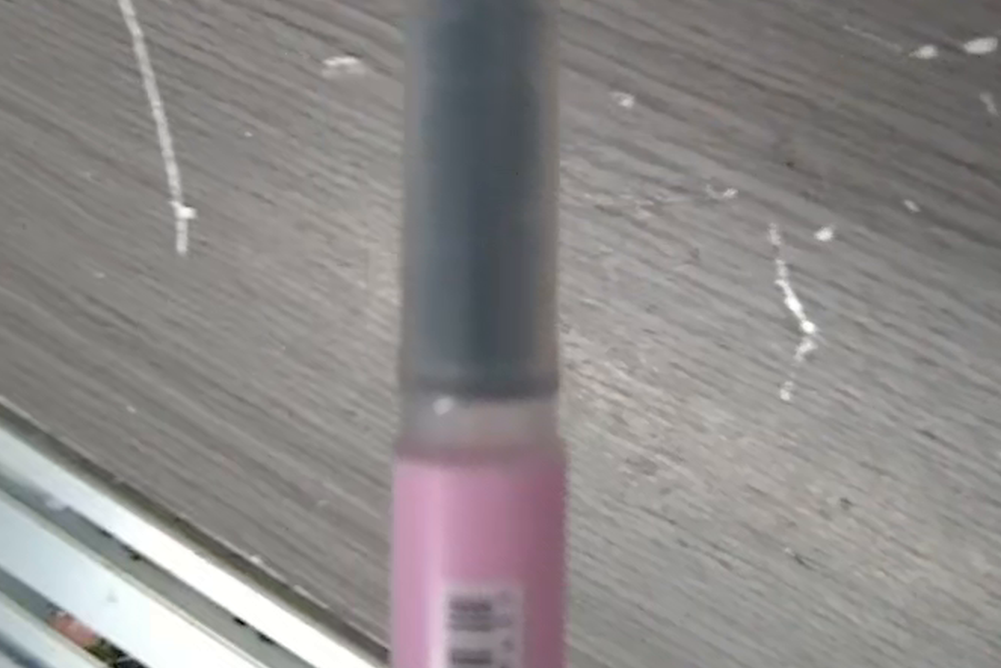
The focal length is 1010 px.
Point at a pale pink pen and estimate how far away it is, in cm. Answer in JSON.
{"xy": [480, 457], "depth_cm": 6.2}
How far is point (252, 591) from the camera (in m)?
0.26
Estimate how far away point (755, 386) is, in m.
0.20
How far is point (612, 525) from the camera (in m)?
0.22
